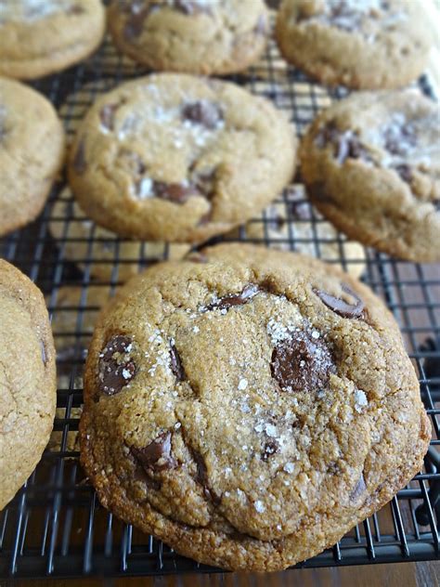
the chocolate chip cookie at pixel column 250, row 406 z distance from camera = 8.5 inches
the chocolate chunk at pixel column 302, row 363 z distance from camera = 8.7 inches
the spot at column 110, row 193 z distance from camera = 11.1 inches
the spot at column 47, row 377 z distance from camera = 8.6 inches
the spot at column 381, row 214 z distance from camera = 11.1 inches
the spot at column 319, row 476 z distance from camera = 8.2 inches
